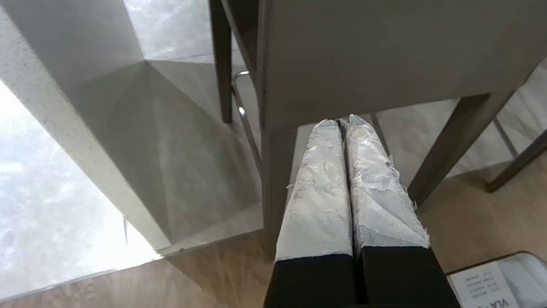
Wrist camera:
How far is the point at (396,122) from me, looking through this camera?
1. 195 cm
2. 351 cm
3. 108 cm
Answer: 3. 108 cm
Determine whether the point at (59,285) is positioned at a distance of less than 200 cm from the camera.
1. No
2. Yes
Answer: 2. Yes
Length of the straight line joining the point at (507,136) and the point at (460,184)?
1. 13 cm
2. 6 cm
3. 26 cm
Answer: 3. 26 cm
How far back from the lens is the point at (24,95)?
1. 26 cm
2. 37 cm
Answer: 2. 37 cm
Estimate depth: the point at (22,161).
1. 27 cm
2. 97 cm
3. 14 cm
4. 51 cm
Answer: 2. 97 cm
distance camera the point at (505,8)
1. 66 cm
2. 33 cm
Answer: 2. 33 cm
